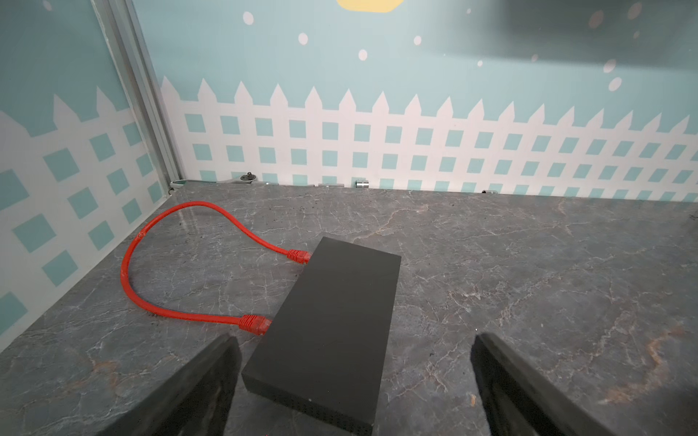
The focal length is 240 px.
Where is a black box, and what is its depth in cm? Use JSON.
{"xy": [313, 367], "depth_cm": 18.6}
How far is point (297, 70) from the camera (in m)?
0.404
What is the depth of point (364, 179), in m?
0.510
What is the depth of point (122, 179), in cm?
37.7
